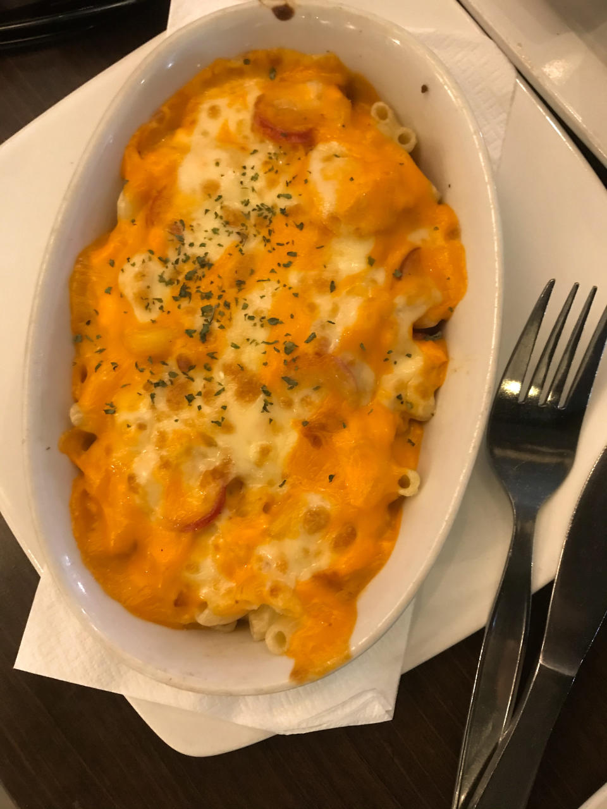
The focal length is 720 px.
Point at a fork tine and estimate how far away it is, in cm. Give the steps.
Position in the image: (569, 354)
Opposite edges: (549, 404), (594, 286)
Apparent size = sqrt((594 - 549)^2 + (404 - 286)^2) = 126 px
Actual size: about 3.7 cm
Distance = focal length * actual size / apparent size = 720 * 3.7 / 126 = 21.1 cm
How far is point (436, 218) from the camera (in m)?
0.212
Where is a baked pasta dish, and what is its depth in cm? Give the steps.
Position in the image: (260, 355)
Opposite edges: (226, 627), (298, 54)
Apparent size = sqrt((298 - 226)^2 + (627 - 54)^2) = 578 px
Actual size: about 16.6 cm
Distance = focal length * actual size / apparent size = 720 * 16.6 / 578 = 20.7 cm
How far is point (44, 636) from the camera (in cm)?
21.1
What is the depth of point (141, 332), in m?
0.206
